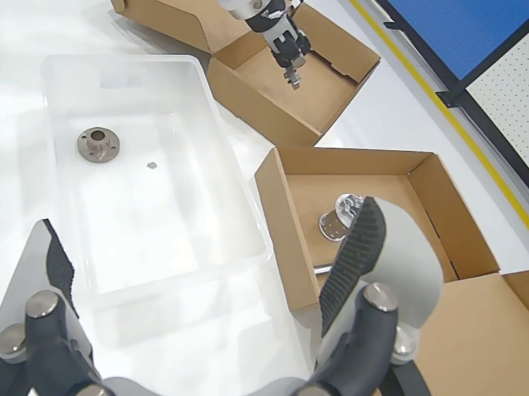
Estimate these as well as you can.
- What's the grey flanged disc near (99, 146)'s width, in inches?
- Measured across, the grey flanged disc near (99, 146) comes to 2.1 inches.
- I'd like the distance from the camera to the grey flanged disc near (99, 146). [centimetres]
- The distance from the camera to the grey flanged disc near (99, 146) is 39.2 centimetres.
